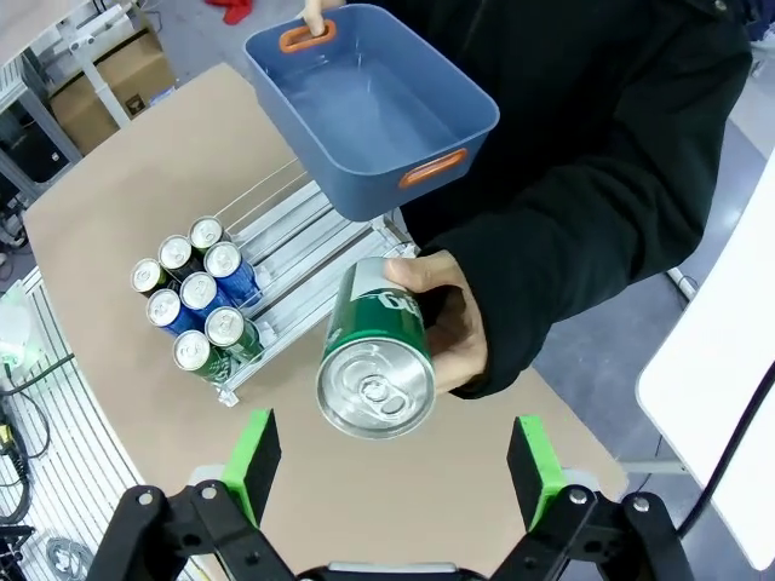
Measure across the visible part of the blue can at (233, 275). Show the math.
True span ≈ 4.6 cm
Endpoints: (221, 286), (247, 263)
Span in the image = √((247 − 221)² + (286 − 263)²) = 35 px
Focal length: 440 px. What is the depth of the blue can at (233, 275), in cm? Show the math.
Depth = focal length × true span ÷ span in the image = 440 × 4.6 ÷ 35 = 57.8 cm
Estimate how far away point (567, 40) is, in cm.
40.2
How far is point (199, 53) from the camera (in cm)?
200.6
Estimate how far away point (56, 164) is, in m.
1.501
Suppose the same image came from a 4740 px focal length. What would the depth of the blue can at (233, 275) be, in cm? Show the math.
Depth = focal length × true span ÷ span in the image = 4740 × 4.6 ÷ 35 = 623.0 cm
